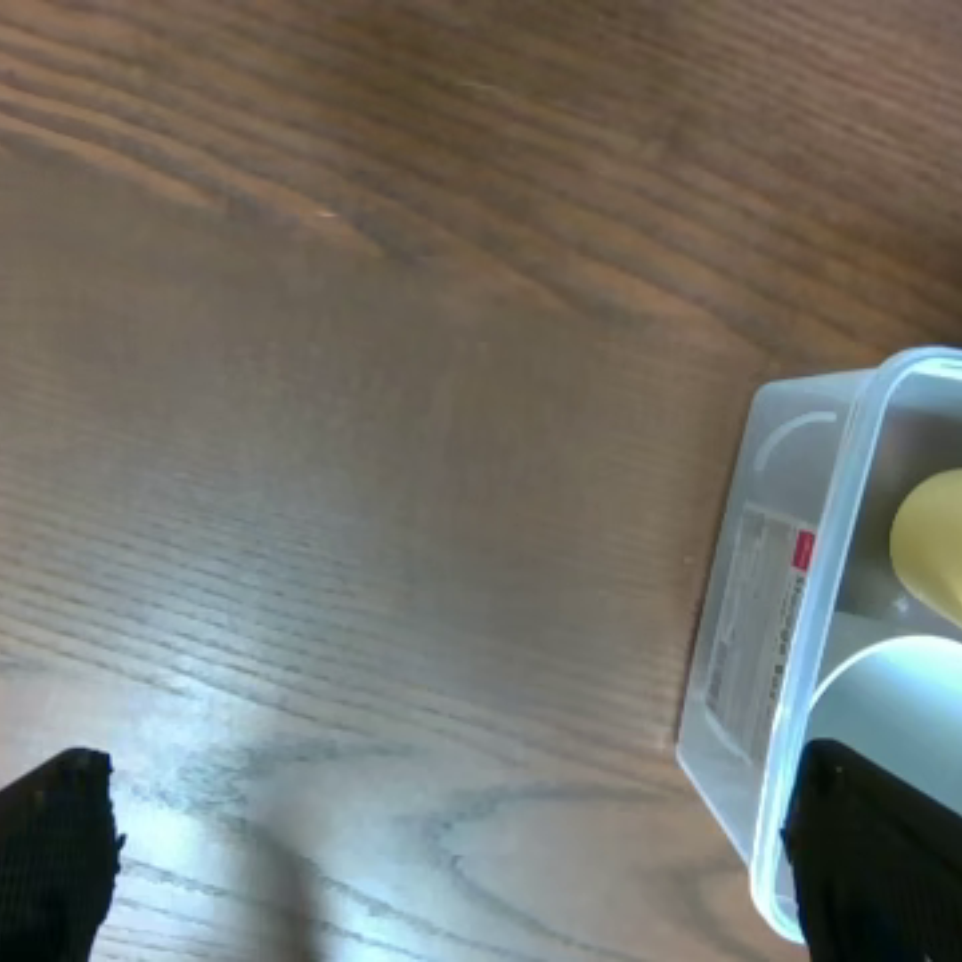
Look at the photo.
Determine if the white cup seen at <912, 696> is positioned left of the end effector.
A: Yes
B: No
B
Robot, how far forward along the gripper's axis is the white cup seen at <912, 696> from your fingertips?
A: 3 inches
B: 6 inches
B
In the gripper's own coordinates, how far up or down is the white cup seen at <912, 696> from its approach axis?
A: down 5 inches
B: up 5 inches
A
